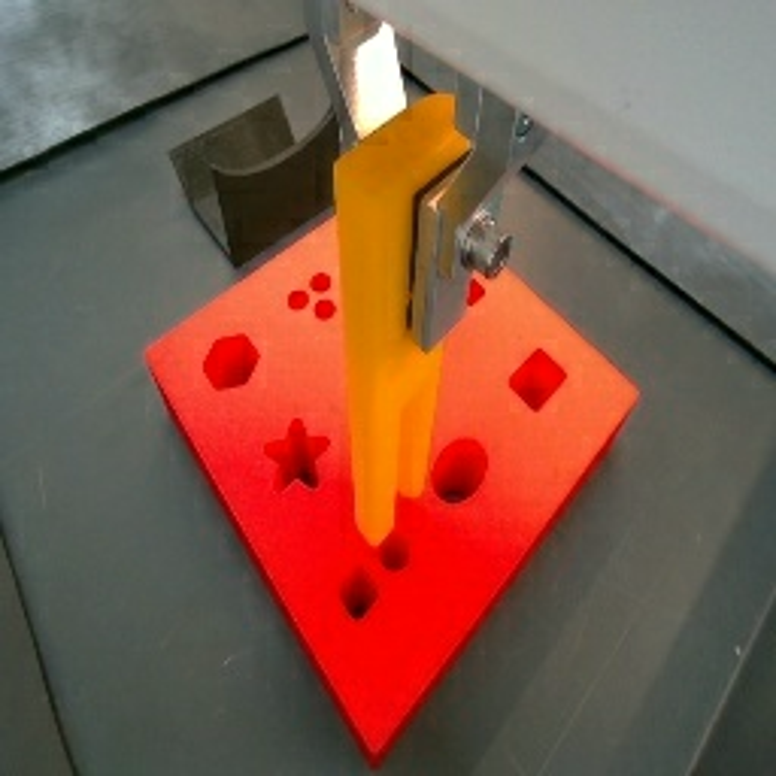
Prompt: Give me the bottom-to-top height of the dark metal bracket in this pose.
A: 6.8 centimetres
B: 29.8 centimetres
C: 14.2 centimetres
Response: A

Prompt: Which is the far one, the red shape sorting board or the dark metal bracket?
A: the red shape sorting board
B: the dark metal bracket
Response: B

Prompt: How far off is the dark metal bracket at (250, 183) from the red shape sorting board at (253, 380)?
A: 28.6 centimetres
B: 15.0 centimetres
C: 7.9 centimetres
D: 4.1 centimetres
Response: B

